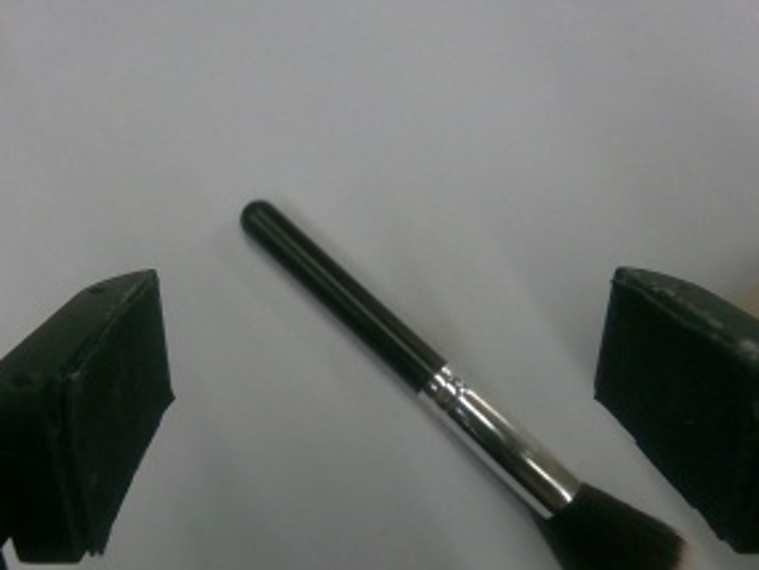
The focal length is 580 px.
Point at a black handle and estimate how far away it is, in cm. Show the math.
Position in the image: (360, 312)
Opposite edges: (245, 209), (430, 374)
Size in pixels = √((430 - 245)² + (374 - 209)²) = 248 px
Actual size ≈ 7.3 cm
Depth = focal length × actual size / size in pixels = 580 × 7.3 / 248 = 17.1 cm
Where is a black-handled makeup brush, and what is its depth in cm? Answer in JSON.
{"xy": [616, 547], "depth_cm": 13.9}
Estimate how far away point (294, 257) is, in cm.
16.8
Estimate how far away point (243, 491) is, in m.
0.164
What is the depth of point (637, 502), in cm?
15.2
